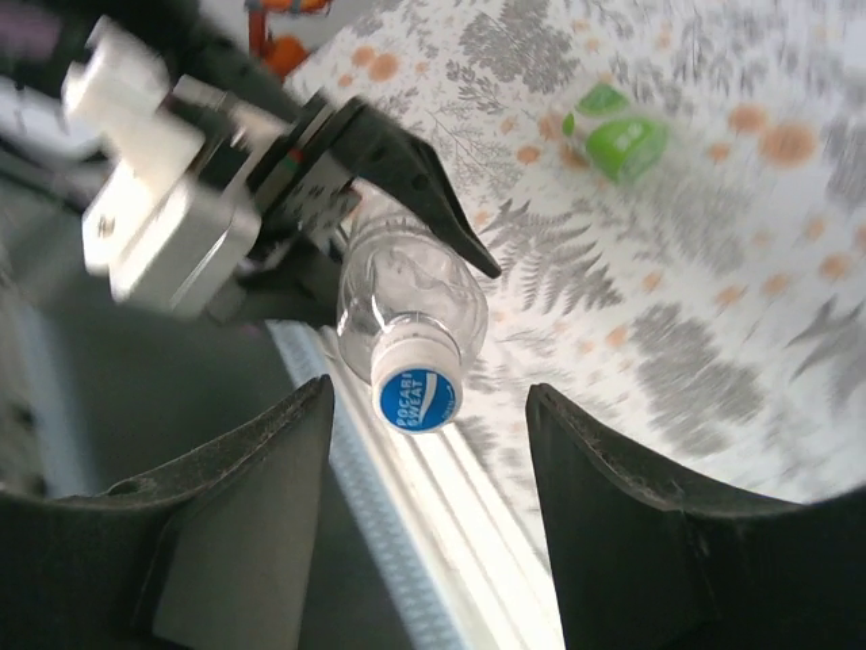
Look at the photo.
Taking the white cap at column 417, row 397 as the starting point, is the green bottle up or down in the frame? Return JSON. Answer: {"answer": "up"}
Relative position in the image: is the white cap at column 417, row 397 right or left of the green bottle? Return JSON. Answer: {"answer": "left"}
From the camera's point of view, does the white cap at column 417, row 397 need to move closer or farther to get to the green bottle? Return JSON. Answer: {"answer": "farther"}
